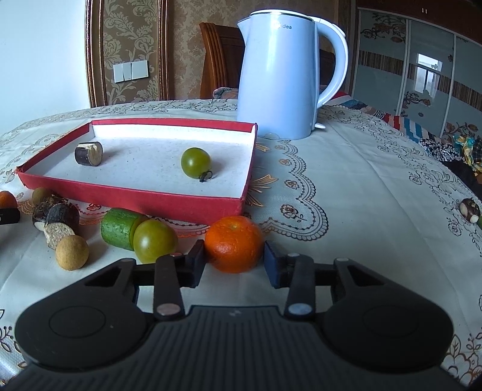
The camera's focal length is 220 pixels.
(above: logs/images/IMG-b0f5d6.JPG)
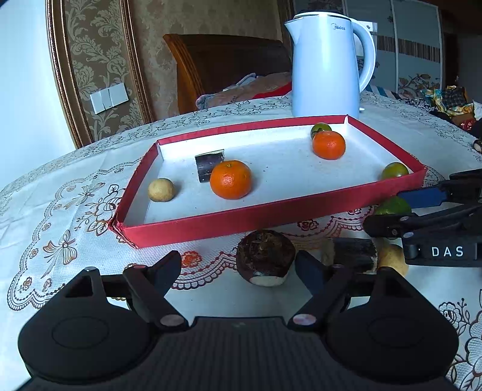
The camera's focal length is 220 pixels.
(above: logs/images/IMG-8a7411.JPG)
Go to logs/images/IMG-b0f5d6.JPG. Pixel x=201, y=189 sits 23.7 centimetres from the camera.
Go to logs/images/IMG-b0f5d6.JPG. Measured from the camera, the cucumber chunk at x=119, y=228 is 15.1 centimetres away.
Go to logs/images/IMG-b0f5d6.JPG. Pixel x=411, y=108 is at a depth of 231.7 centimetres.
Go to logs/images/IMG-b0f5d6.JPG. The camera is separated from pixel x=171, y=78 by 106.5 centimetres.
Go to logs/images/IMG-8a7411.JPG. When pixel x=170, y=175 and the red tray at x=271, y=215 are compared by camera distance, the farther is pixel x=170, y=175.
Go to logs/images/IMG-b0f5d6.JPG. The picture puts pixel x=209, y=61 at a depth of 108.3 centimetres.
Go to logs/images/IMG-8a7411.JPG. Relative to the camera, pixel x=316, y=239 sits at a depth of 17.7 centimetres.
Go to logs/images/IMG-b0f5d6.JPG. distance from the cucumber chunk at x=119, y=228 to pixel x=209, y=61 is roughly 118.6 centimetres
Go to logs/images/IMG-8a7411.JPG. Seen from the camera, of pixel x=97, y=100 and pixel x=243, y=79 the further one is pixel x=243, y=79.
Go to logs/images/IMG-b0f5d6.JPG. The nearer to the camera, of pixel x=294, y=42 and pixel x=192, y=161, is pixel x=192, y=161.
